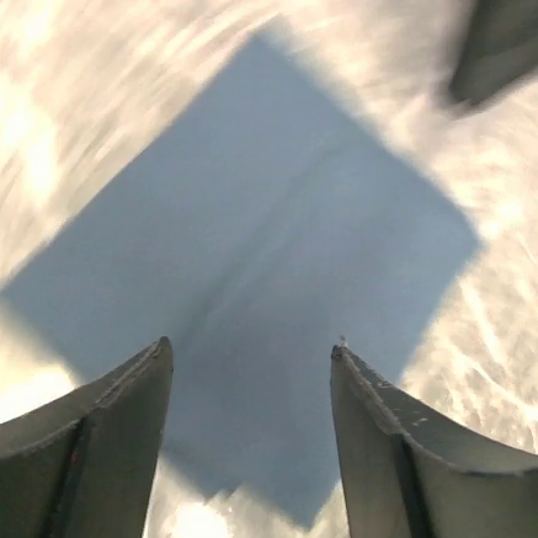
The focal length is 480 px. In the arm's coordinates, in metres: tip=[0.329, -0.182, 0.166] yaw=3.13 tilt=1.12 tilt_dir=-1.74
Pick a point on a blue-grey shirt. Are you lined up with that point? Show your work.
Blue-grey shirt: pixel (248, 235)
Where the gripper would land, going straight down: (188, 377)
Offset right in the picture ≈ 0.032 m
Offset up in the picture ≈ 0.088 m
Picture right, in the arm's axes = (cos(yaw), sin(yaw)) = (cos(3.13), sin(3.13)) = (-1.000, 0.012)
Picture up, in the arm's axes = (-sin(yaw), cos(yaw)) = (-0.012, -1.000)
Move = offset right × picture right + offset up × picture up = 0.032 × (-1.000, 0.012) + 0.088 × (-0.012, -1.000) = (-0.033, -0.088) m
New position = tip + move = (0.329, -0.182) + (-0.033, -0.088) = (0.296, -0.270) m
Distance to move = √((-0.033)² + (-0.088)²) = 0.094 m
Lined up (within 0.02 m)? 0.094 ≥ 0.02, so no
